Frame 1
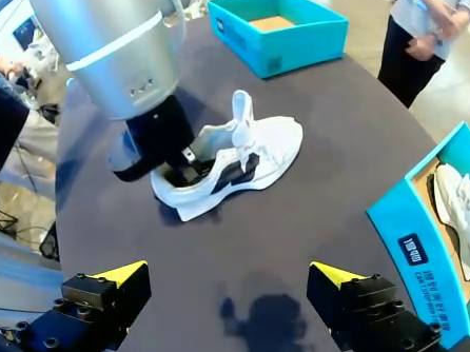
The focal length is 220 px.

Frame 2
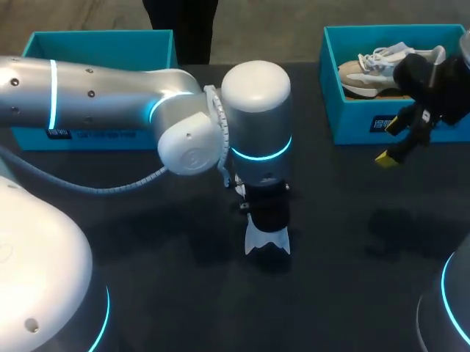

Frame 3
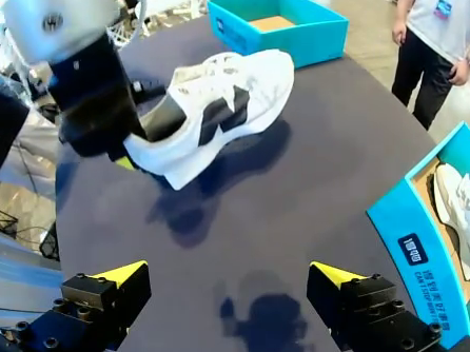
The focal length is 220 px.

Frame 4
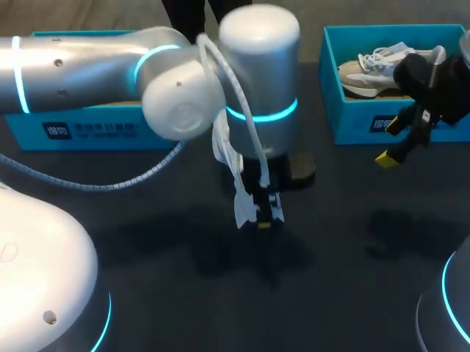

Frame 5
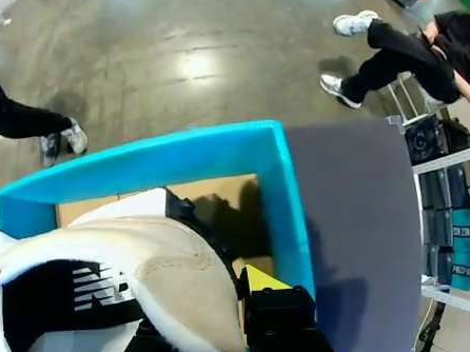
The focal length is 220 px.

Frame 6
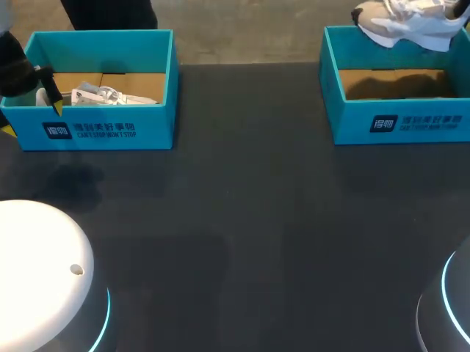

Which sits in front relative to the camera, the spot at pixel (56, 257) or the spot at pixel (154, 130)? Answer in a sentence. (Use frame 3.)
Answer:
Comparing the spot at pixel (56, 257) with the spot at pixel (154, 130), the nearer to the camera is the spot at pixel (154, 130).
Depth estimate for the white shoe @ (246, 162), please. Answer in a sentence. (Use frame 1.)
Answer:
Along the camera's viewing axis, the white shoe @ (246, 162) is 356 mm out.
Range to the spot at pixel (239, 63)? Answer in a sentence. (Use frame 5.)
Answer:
The scene depth at the spot at pixel (239, 63) is 1238 mm.
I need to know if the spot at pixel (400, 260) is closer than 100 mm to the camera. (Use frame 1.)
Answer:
No
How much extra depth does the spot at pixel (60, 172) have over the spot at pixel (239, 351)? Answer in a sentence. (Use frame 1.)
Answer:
Along the depth axis, the spot at pixel (60, 172) lies beyond the spot at pixel (239, 351) by 212 mm.
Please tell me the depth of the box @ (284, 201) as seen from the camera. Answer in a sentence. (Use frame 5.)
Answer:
The photo places the box @ (284, 201) at a depth of 199 mm.
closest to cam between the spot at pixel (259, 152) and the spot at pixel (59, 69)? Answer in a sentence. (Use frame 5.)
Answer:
From the camera's viewpoint, the closer of the spot at pixel (259, 152) and the spot at pixel (59, 69) is the spot at pixel (259, 152).
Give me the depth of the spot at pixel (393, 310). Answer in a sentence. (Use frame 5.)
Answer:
The spot at pixel (393, 310) lies at roughly 290 mm from the camera.
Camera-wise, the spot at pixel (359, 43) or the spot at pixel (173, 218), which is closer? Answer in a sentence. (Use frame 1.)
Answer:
Of the spot at pixel (359, 43) and the spot at pixel (173, 218), nearest the camera position is the spot at pixel (173, 218).
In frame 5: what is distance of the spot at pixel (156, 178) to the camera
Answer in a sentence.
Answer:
Relative to the camera, the spot at pixel (156, 178) sits at a depth of 271 mm.
